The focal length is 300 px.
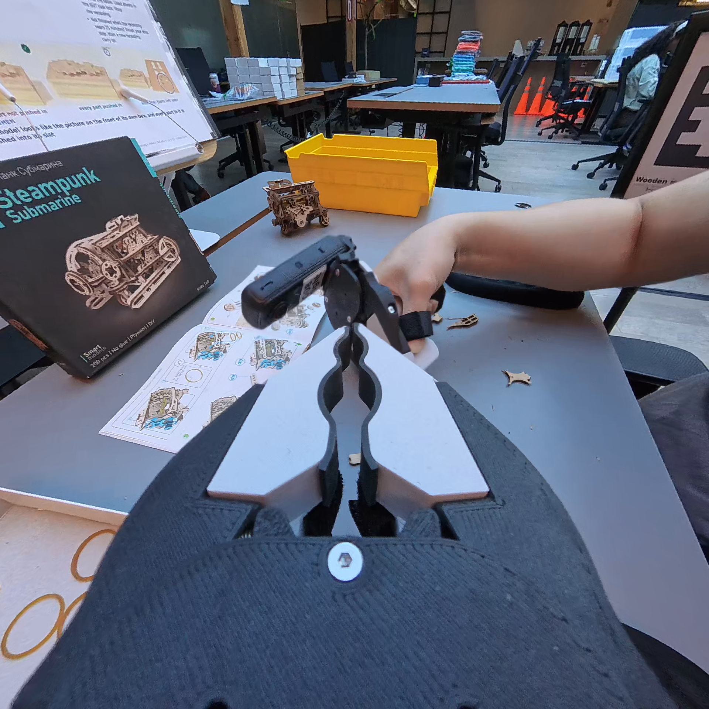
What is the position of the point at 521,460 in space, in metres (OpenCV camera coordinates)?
(0.040, 0.025, 0.071)

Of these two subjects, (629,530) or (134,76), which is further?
(134,76)

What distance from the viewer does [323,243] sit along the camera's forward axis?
267mm

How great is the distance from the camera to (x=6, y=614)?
174 mm

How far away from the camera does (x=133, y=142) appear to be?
12.40 inches

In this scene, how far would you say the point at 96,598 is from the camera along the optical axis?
49mm

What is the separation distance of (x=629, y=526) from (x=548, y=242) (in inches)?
10.14

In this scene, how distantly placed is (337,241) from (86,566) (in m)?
0.297

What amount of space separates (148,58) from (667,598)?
73.3 cm

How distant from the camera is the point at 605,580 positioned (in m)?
0.187

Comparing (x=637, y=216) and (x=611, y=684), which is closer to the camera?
(x=611, y=684)

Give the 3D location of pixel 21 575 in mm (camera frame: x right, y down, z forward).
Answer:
(-209, 138, 187)

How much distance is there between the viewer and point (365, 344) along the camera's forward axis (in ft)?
0.386

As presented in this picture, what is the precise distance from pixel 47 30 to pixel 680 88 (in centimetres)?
96.3

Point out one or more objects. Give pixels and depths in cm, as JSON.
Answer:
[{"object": "dark model box", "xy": [96, 253], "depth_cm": 28.9}, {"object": "grey counter", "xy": [561, 443], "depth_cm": 25.4}, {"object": "finished wooden model", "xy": [295, 205], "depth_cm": 52.4}, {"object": "yellow bin", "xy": [364, 176], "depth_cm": 57.7}, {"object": "open instruction booklet", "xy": [199, 380], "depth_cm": 29.9}]

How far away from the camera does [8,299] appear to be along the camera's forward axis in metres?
0.238

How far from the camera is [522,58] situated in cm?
158.3

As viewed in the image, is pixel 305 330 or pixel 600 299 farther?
pixel 600 299
